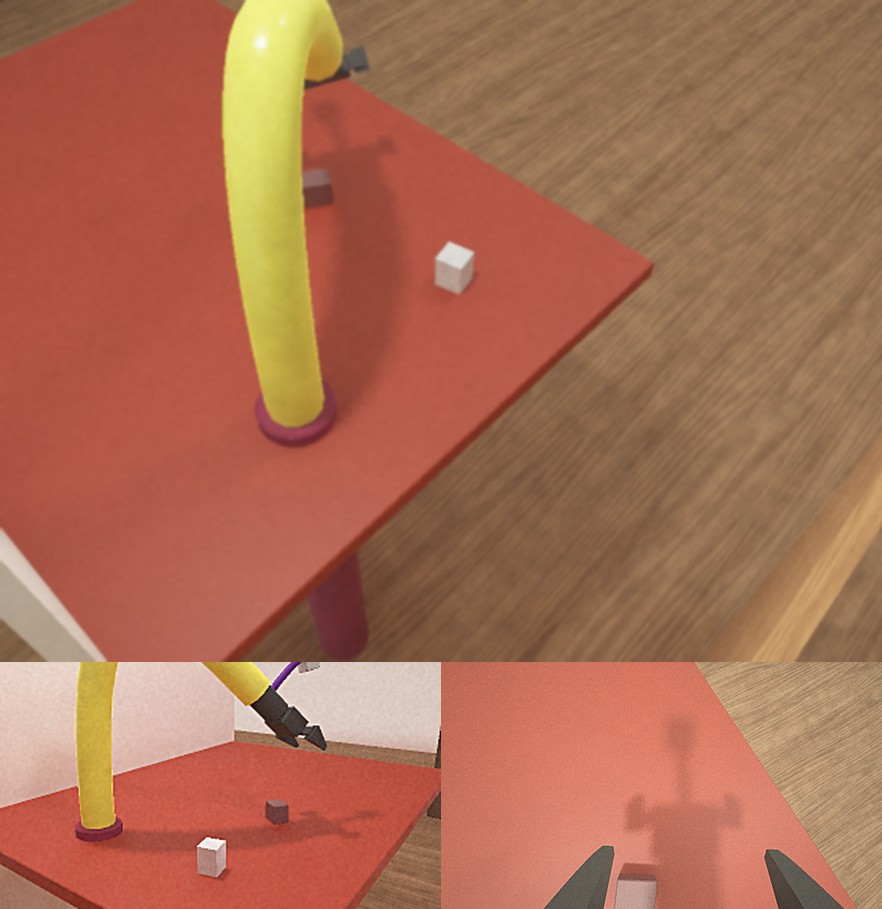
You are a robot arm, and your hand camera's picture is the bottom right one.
What lateral and vertical jog brings the TCP onto the line toward the block at pixel (635, 895), in centimeters? Reply in plain English.
Jog 5 cm to the left and 12 cm down.
Project the fingertip-to-block at pixel (635, 895) vector onto the approach axis: how long is it, in centimeters? Reply in plain English.
4 cm along the approach axis.
